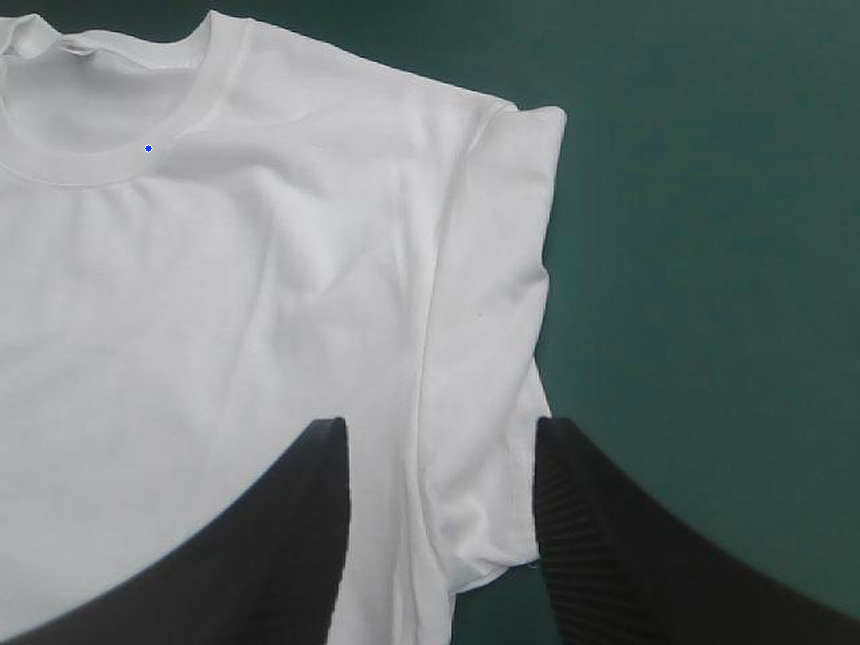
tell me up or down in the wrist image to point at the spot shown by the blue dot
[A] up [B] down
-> A
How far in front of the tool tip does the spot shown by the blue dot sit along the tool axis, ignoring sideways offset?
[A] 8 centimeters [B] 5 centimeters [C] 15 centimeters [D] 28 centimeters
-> D
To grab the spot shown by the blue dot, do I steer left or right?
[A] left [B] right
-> A
